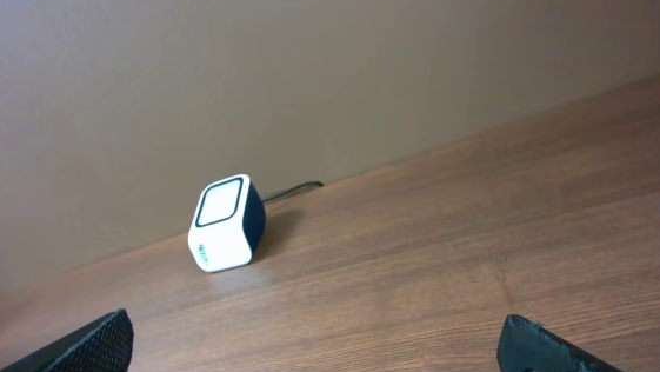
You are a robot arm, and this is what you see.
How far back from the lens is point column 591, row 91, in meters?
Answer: That's 0.557m.
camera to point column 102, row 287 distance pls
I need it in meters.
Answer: Estimated at 0.636m.
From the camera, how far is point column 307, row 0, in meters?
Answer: Around 0.518m.
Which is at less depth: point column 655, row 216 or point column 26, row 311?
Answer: It looks like point column 655, row 216 is nearer.
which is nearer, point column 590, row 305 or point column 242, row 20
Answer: point column 590, row 305
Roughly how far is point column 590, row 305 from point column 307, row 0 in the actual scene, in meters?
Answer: That's roughly 0.467m.
